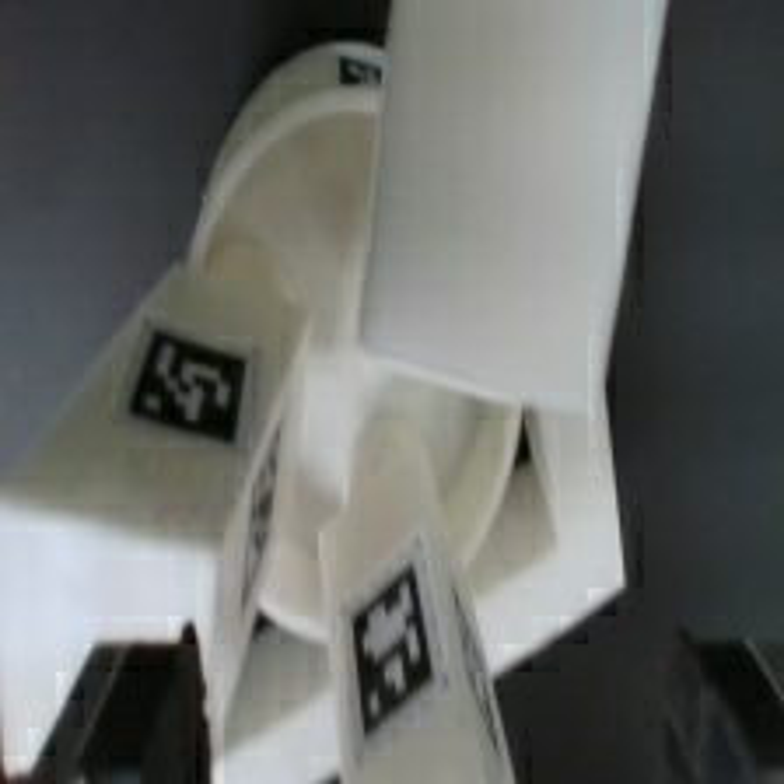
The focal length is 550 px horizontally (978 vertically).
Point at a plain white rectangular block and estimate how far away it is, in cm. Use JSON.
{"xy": [512, 131], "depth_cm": 7.3}
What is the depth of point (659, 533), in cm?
22.5
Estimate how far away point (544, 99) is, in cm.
7.2
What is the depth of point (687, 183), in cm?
18.6
